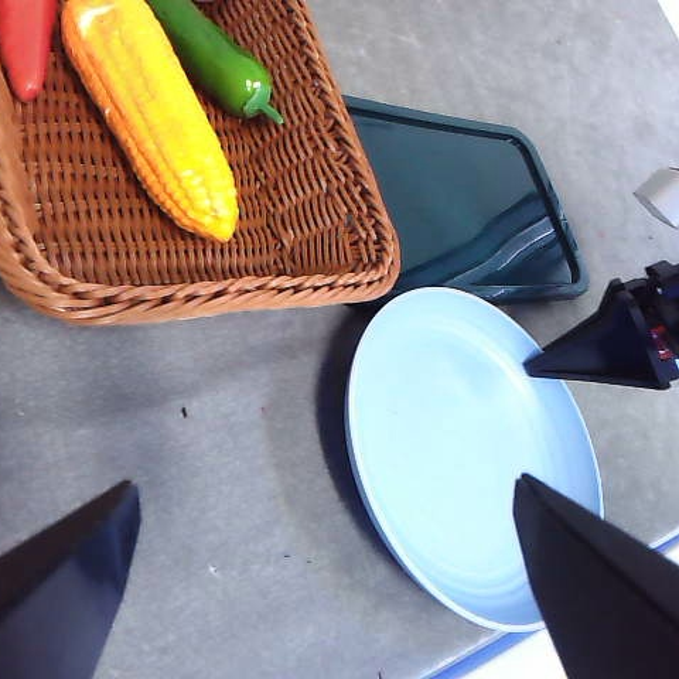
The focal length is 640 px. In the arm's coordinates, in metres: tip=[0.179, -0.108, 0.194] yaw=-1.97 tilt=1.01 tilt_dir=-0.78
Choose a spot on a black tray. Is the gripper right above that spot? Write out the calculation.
Black tray: pixel (460, 198)
Where the gripper would land: (105, 622)
Offset right in the image ≈ 0.211 m
Offset up in the image ≈ 0.313 m
Image right, in the arm's axes = (cos(yaw), sin(yaw)) = (cos(-1.97), sin(-1.97)) = (-0.389, -0.921)
Image up, in the arm's axes = (-sin(yaw), cos(yaw)) = (0.921, -0.389)
Move = offset right × image right + offset up × image up = 0.211 × (-0.389, -0.921) + 0.313 × (0.921, -0.389) = (0.206, -0.316) m
Goal = tip + move = (0.179, -0.108) + (0.206, -0.316) = (0.385, -0.424) m
Length of the move = √(0.206² + (-0.316)²) = 0.377 m
Lined up (within 0.02 m)? 0.377 ≥ 0.02, so no
